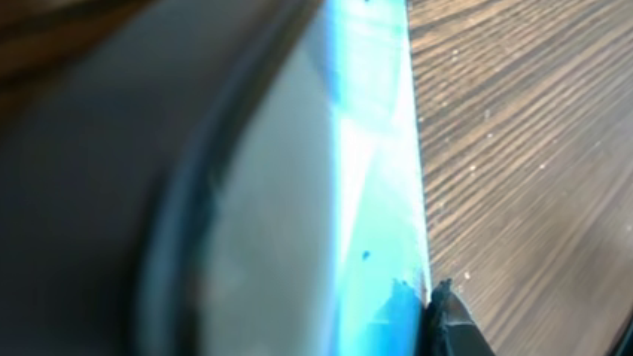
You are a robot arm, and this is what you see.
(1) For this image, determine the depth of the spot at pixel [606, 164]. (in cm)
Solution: The depth is 18.7 cm.
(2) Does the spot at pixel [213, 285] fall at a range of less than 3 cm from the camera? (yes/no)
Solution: no
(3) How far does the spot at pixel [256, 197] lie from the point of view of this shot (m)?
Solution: 0.065 m, roughly.
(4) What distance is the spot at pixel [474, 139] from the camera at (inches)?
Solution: The spot at pixel [474, 139] sits about 4.6 in away.
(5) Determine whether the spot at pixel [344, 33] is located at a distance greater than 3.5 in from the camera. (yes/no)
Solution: no
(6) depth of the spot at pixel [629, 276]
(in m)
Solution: It's about 0.294 m away.
